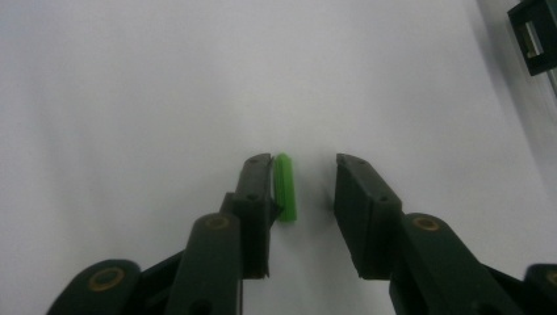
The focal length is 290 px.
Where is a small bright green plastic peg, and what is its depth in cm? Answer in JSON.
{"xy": [284, 188], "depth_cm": 9.8}
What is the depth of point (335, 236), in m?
0.112
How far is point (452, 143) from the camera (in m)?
0.113
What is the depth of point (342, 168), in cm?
8.7
